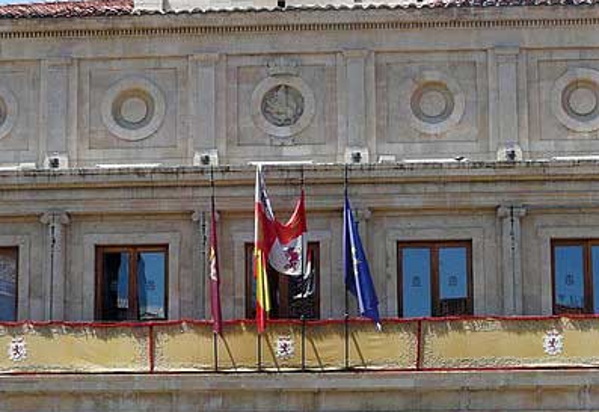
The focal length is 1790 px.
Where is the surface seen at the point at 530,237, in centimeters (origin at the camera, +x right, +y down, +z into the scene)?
(453, 62, 3512)

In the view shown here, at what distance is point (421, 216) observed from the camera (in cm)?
3532

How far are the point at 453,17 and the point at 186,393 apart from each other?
9087 mm

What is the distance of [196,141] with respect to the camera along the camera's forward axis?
35634 millimetres

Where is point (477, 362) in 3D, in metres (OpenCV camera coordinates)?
(3.32, 2.93, 33.34)

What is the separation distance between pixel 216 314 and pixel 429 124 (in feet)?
19.6

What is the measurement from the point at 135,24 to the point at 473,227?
7.84 m

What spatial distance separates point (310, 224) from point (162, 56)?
4555 millimetres

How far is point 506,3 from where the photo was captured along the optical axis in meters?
35.4

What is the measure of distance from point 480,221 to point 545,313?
2.20 meters

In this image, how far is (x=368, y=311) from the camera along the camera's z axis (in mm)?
33081

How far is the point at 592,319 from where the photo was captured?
3341cm

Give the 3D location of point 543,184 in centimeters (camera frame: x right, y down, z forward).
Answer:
(477, -41, 3498)

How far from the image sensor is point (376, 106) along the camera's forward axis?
35690 mm

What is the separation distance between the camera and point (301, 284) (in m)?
35.3

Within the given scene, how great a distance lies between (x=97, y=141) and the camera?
3598 centimetres

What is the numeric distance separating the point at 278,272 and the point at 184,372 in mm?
2862

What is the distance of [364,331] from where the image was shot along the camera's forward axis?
33573mm
